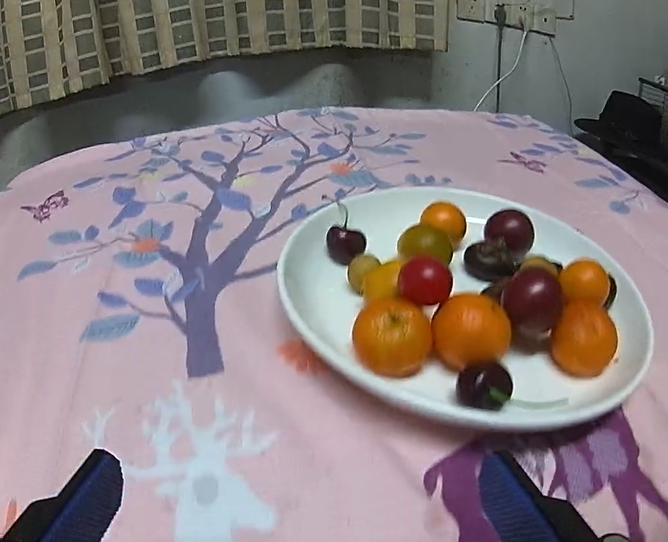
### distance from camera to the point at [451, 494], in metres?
0.179 m.

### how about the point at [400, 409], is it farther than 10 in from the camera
No.

